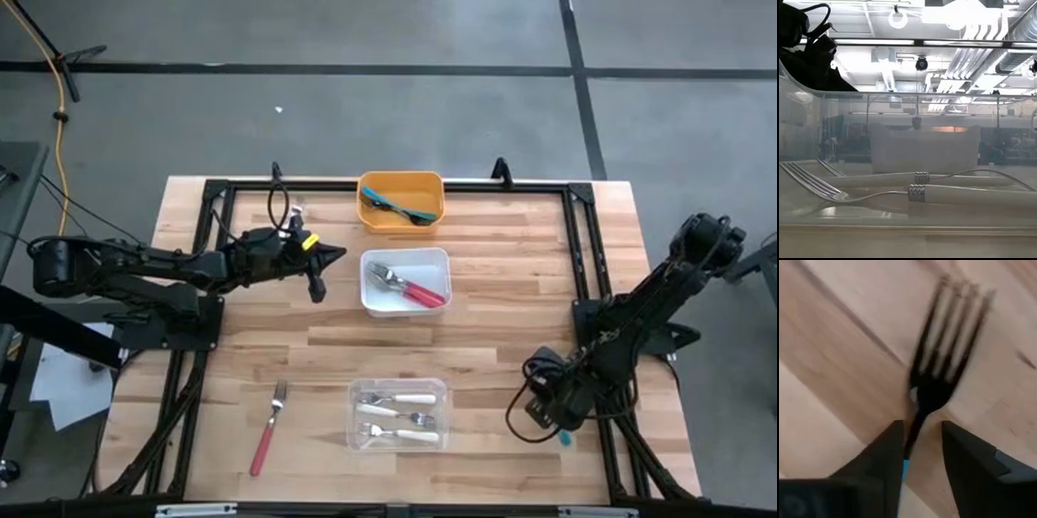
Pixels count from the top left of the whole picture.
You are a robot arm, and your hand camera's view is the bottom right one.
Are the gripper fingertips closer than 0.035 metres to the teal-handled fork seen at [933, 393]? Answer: Yes.
